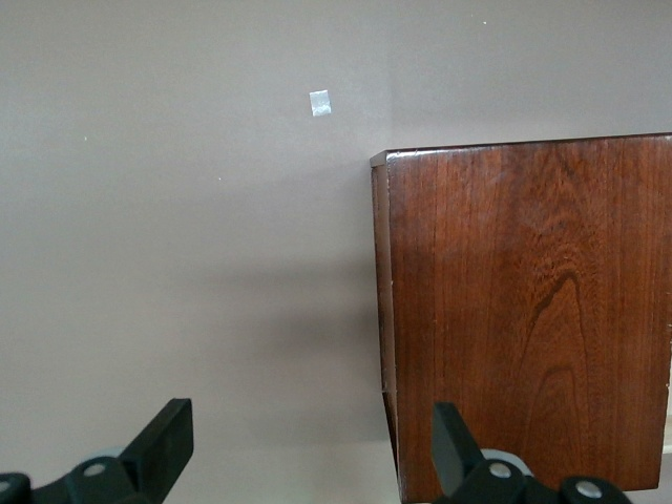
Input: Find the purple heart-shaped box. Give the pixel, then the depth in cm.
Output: I can't find the purple heart-shaped box in this picture.
Input: If you measured straight from the spot at (x=164, y=453) to the spot at (x=611, y=372) with a ruler, what would you get? Tell me briefly.
Output: Looks like 39.7 cm.
Input: How far does the spot at (x=114, y=244) lie from the point of view of this shot? Tell me briefly.
Output: Its depth is about 56.1 cm.
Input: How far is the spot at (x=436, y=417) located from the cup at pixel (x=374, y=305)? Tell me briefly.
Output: No cup in view, so I can't say.
